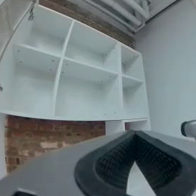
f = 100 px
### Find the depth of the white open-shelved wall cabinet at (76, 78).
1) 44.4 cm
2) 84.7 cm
2

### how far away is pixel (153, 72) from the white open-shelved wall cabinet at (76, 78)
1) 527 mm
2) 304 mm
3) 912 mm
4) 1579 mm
3

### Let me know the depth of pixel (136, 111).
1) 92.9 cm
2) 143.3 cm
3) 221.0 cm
1

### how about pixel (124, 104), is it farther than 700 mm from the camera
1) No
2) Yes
2

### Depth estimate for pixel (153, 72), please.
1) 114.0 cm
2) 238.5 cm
1

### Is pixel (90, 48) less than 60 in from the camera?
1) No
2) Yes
2

